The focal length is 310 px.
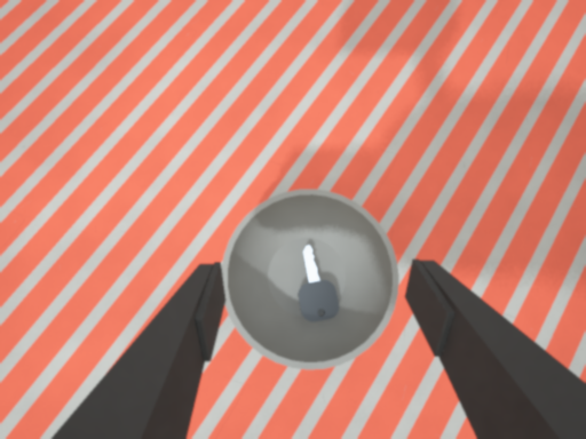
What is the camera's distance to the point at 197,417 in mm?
161

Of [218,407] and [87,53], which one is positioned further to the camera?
[87,53]

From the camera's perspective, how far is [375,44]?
21.5 centimetres

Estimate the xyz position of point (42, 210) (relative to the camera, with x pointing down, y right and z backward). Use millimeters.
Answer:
(-5, -150, -185)

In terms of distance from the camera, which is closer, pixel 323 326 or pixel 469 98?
pixel 323 326

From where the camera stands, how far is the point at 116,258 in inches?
7.05

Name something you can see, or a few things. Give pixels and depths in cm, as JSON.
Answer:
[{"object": "bowl", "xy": [280, 272], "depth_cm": 17.5}, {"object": "key", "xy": [317, 293], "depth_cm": 16.7}]

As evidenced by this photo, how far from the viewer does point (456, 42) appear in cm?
21.6

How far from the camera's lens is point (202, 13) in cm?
21.8

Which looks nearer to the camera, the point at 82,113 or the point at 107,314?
the point at 107,314

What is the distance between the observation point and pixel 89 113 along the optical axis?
19.9 centimetres

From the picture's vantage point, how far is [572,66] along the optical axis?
21.3 cm

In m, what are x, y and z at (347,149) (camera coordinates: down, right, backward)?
(-0.045, 0.035, -0.197)

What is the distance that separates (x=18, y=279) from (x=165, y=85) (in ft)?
0.478

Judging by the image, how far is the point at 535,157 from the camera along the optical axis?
0.197 meters

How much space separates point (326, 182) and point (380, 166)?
0.036 metres

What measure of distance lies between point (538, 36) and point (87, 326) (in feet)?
1.141

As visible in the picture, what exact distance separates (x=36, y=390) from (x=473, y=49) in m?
0.339
